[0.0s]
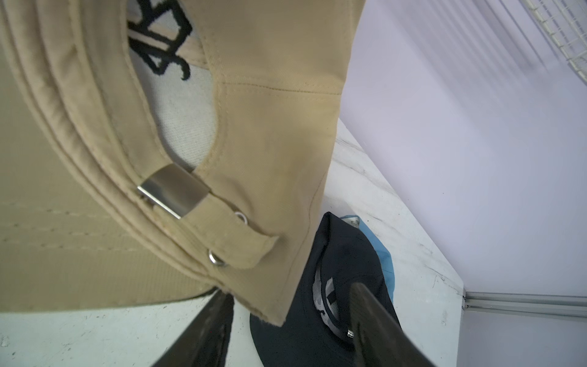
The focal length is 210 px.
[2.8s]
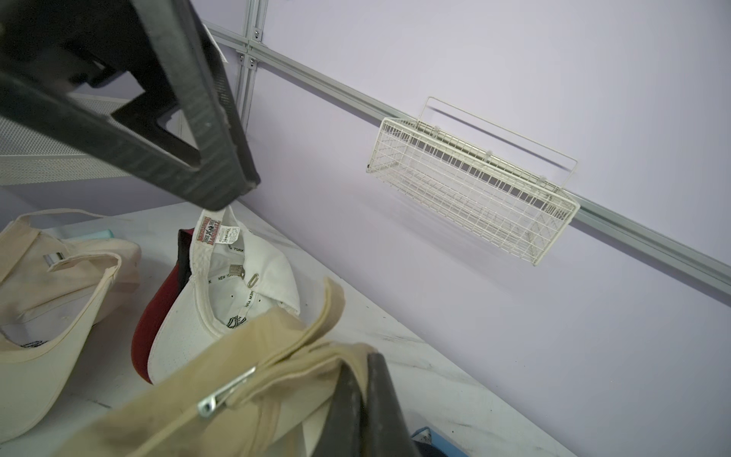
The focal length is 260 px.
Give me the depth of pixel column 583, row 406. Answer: 0.48 meters
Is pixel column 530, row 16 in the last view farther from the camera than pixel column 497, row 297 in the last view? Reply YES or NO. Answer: NO
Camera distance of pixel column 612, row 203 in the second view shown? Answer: 0.39 meters
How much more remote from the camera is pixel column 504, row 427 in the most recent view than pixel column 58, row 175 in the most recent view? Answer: 0.11 meters
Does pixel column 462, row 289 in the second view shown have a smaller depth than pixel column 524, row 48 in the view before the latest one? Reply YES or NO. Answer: NO
